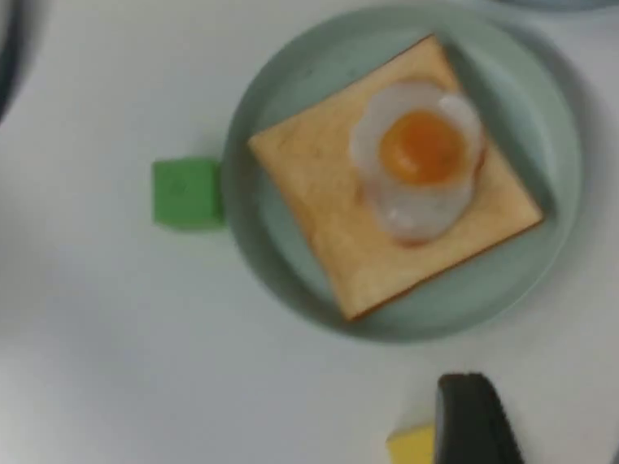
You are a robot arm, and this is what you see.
Estimate the distance from the camera to the mint plate near <504, 294>. No need to be exact. 375 millimeters
the depth at point <492, 162>? No need to be exact. 377 millimeters
How far does point <489, 67> lie from the point of view of this shot? No need to be exact. 402 millimeters
How long would a straight line from point <243, 321> to the mint plate near <504, 294> be? No need to be exact. 141 millimeters
When you look at this photo, can you tell me which of the two, point <66, 201> or point <417, 105>, is positioned farther away from the camera that took it? Point <66, 201>
